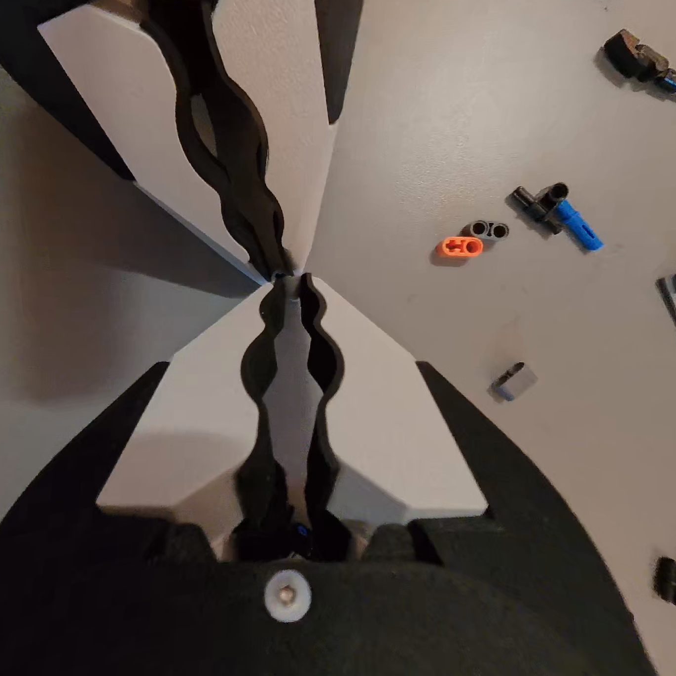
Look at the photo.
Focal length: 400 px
**how far between pixel (203, 503) and pixel (7, 208)
Use metres. Reply in plain English.**
About 0.173 m apart.

**Quick one: pixel (203, 503) nearer the lens than pixel (228, 13)?**
yes

**Could you tell me how far apart pixel (309, 53) and pixel (228, 13) really are, in metres? Reply in plain English.**
Looks like 0.021 m.

**Say the depth of pixel (7, 208). Use metres. Reply in plain English.**
0.154 m or so.

**Of the two, pixel (106, 234) and pixel (309, 53), which is closest to the camera? Reply in plain English.**
The nearer one is pixel (309, 53).

